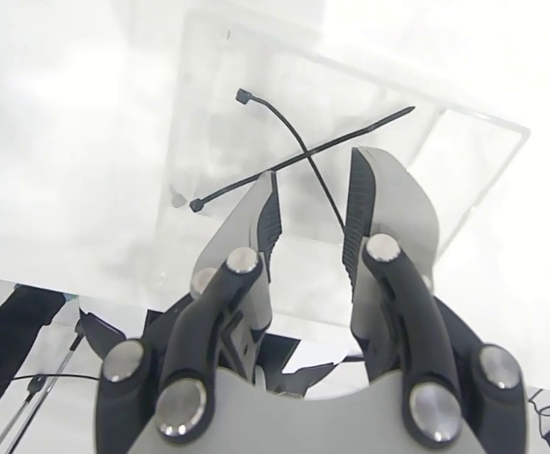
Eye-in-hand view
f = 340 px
how far between the surface at (264, 159) and the surface at (228, 235)
A: 0.095 metres B: 0.049 metres C: 0.183 metres
B
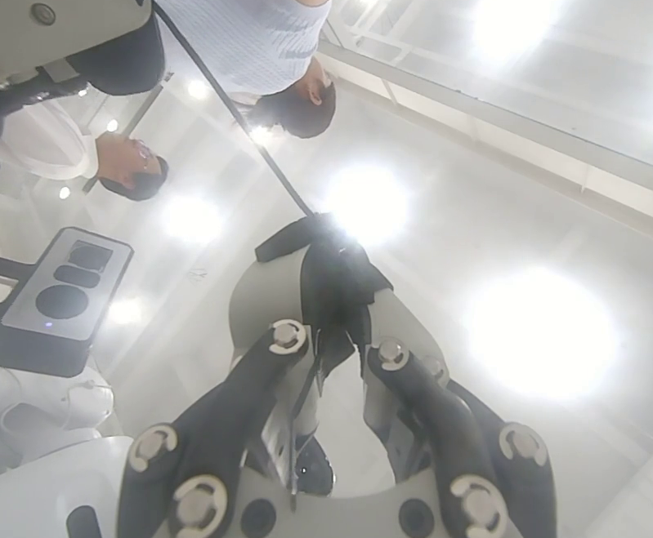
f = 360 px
how far between the surface at (237, 480) and the surface at (528, 282)
A: 1.091 metres B: 2.399 metres C: 5.274 metres D: 0.496 metres
C
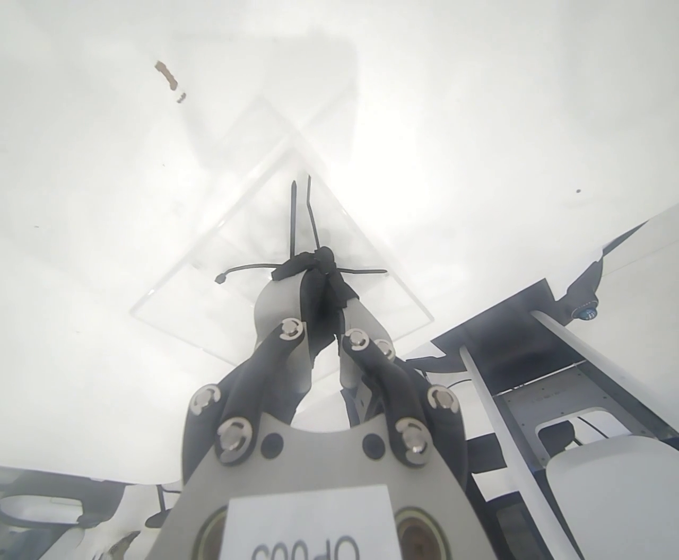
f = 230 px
how far between the white tabletop seen at (105, 158) and the surface at (326, 26)
A: 0.101 metres B: 0.071 metres C: 0.050 metres
A
